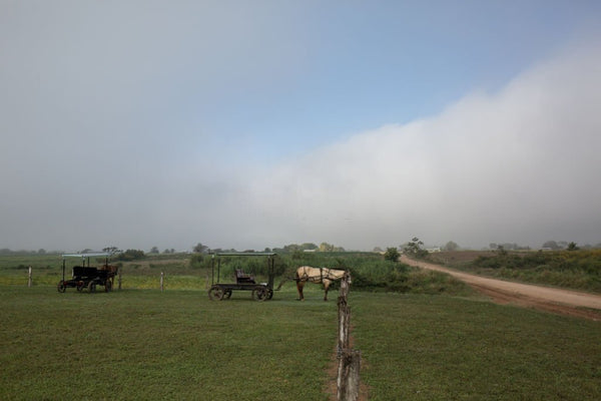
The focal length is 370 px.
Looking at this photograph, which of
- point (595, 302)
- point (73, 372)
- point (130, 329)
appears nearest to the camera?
point (73, 372)

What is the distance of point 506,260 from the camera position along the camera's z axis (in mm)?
41562

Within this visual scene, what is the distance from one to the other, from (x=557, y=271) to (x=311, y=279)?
77.1ft

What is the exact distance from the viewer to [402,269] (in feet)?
101

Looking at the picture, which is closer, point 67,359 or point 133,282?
point 67,359

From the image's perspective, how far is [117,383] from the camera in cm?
691

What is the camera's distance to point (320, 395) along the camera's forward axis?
662 centimetres

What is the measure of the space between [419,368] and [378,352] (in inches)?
53.1

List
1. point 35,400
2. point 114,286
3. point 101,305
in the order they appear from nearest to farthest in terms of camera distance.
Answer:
1. point 35,400
2. point 101,305
3. point 114,286

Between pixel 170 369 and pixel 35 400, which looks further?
pixel 170 369

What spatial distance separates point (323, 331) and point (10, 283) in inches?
1032

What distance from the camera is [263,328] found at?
11.4 metres

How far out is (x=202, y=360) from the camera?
8.30 meters

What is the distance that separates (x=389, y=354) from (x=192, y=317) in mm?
7092

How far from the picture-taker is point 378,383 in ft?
23.8

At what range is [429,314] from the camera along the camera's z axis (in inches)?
576

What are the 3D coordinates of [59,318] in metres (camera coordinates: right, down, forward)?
(-7.92, 3.87, 12.05)

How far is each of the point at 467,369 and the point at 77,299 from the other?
643 inches

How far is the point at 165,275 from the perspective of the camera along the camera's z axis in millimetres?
38688

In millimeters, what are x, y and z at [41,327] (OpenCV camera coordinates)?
(-7610, 3724, 10766)

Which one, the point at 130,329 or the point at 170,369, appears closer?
the point at 170,369

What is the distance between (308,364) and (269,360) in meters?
0.89

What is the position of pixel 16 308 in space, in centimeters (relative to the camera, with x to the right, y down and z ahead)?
(-1064, 404, 1373)
